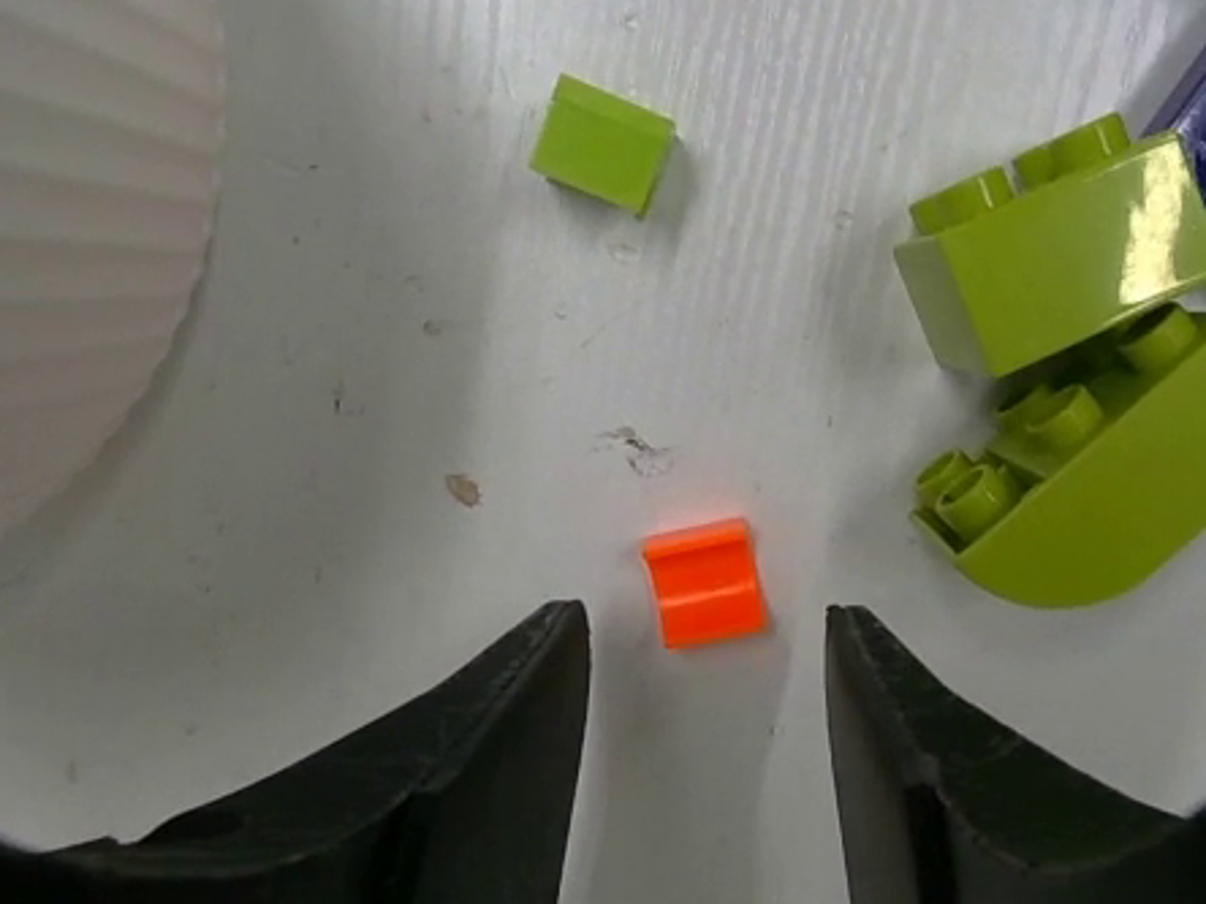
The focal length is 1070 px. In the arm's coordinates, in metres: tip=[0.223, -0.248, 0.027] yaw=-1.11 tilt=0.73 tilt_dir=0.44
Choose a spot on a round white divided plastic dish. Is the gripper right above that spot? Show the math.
Round white divided plastic dish: pixel (42, 23)
Spot straight below the gripper: (701, 609)
Error right in the picture ≈ -0.053 m
Error up in the picture ≈ 0.066 m
Picture right, in the arm's axes = (cos(yaw), sin(yaw)) = (cos(-1.11), sin(-1.11)) = (0.445, -0.896)
Picture up, in the arm's axes = (-sin(yaw), cos(yaw)) = (0.896, 0.445)
Move = error right · picture right + error up · picture up = -0.053 · (0.445, -0.896) + 0.066 · (0.896, 0.445) = (0.036, 0.077) m
New position = tip + move = (0.223, -0.248) + (0.036, 0.077) = (0.259, -0.171) m
Distance to move = √(0.036² + 0.077²) = 0.085 m
Lined up (within 0.02 m)? 0.085 ≥ 0.02, so no
